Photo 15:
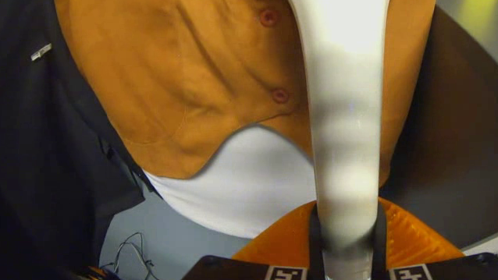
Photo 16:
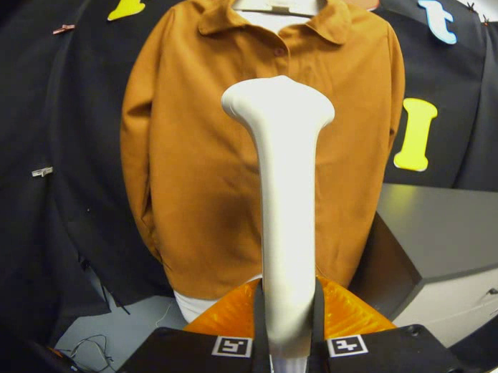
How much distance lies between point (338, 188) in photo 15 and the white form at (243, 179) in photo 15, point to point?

Approx. 217mm.

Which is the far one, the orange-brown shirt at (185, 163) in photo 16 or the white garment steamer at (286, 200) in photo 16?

The orange-brown shirt.

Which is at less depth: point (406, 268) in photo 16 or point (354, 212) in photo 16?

Point (406, 268) in photo 16.

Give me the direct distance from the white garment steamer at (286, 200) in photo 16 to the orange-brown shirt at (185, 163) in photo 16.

Approx. 250mm.

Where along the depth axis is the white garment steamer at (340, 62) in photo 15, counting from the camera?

Approx. 99mm.

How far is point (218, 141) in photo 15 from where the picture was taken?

Approx. 280mm.

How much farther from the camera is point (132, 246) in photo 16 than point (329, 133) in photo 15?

826mm.

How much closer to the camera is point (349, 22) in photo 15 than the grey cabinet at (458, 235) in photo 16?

140mm.

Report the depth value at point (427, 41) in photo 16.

Approx. 507mm.

